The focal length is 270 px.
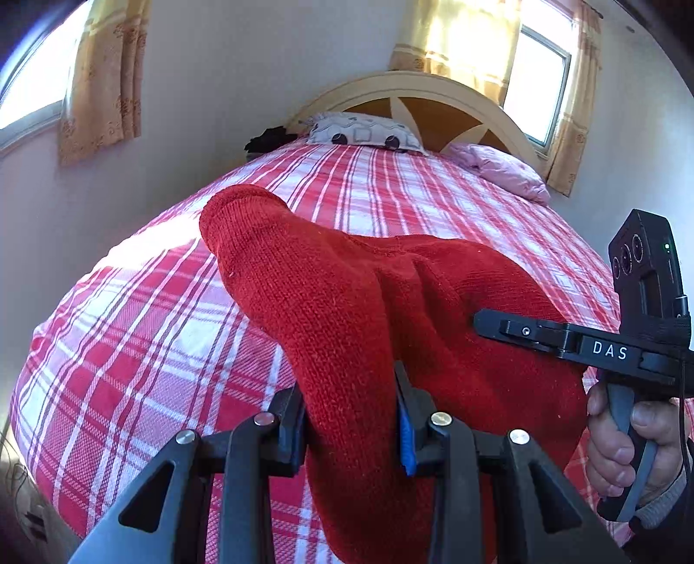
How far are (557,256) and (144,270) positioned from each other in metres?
0.933

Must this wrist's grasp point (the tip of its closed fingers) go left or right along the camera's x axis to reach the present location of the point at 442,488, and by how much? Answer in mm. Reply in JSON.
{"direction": "right", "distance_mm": 24}

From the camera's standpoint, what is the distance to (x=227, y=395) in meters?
0.187

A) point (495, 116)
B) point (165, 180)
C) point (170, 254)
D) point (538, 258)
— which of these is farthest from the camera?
point (495, 116)

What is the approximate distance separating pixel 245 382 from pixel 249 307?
4.53 inches

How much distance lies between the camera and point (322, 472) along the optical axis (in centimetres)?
8.3

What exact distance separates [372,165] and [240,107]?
141.2 centimetres

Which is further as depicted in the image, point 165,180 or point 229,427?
point 165,180

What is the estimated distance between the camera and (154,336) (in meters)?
0.209

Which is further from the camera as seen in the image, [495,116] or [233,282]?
[495,116]

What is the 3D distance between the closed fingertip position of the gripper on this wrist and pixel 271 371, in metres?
0.108

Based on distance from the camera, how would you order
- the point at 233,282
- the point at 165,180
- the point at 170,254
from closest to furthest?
the point at 233,282, the point at 170,254, the point at 165,180

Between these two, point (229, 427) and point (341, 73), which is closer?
point (229, 427)

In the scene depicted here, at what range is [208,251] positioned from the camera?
326mm

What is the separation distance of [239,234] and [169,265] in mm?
250

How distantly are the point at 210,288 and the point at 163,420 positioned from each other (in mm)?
159

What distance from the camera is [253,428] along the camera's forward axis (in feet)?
0.238

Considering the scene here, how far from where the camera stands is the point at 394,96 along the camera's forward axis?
4.360 ft

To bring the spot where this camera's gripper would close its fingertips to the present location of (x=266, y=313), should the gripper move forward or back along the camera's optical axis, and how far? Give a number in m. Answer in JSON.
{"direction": "back", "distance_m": 0.024}

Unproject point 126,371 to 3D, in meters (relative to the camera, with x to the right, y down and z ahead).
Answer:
(-0.200, 0.065, 0.172)

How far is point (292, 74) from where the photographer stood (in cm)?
131.6

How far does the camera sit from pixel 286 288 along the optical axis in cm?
10.6

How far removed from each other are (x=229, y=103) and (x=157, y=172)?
2.960 feet

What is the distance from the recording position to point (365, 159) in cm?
93.1

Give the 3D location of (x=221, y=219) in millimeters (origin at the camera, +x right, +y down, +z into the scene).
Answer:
(-71, -44, 132)

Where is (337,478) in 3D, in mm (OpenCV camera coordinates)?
(-4, 64, 80)

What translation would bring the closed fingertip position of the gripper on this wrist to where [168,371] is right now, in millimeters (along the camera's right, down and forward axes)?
(-156, 28, 56)
